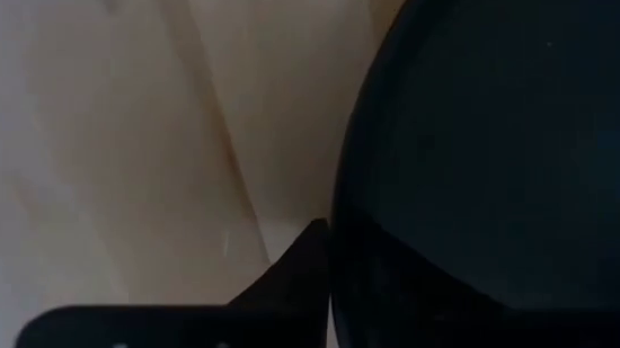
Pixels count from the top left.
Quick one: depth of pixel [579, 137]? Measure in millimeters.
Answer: 120 millimeters
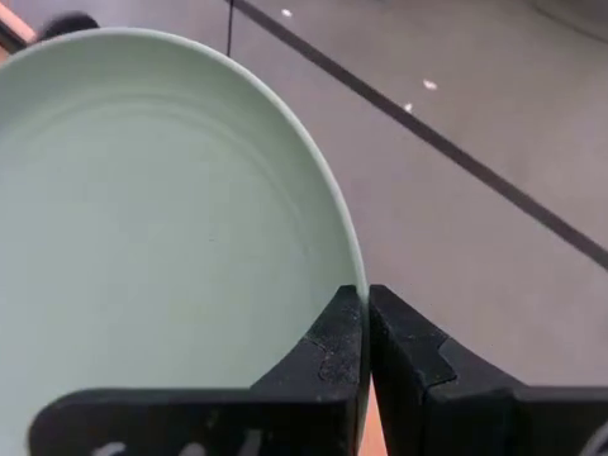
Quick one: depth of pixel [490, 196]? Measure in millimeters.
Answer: 1539 millimeters
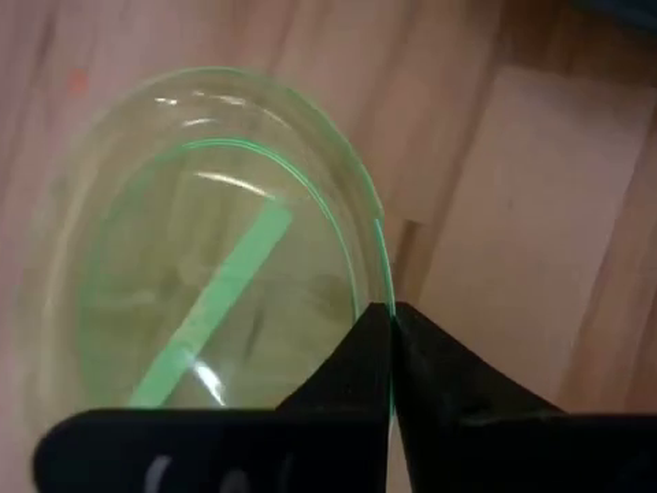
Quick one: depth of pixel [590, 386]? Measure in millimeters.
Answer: 111 millimeters
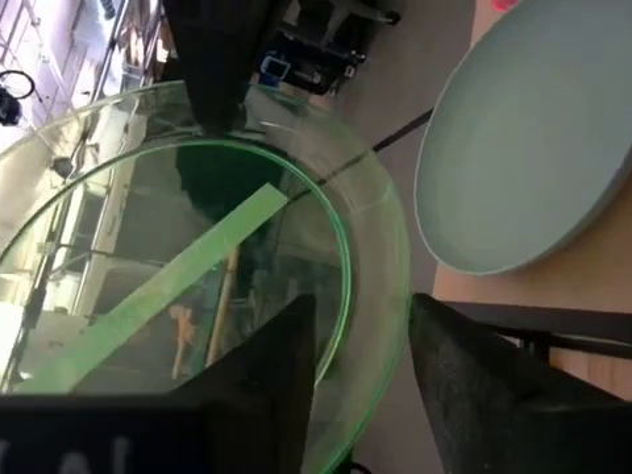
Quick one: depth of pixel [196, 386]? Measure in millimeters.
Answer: 61 millimeters
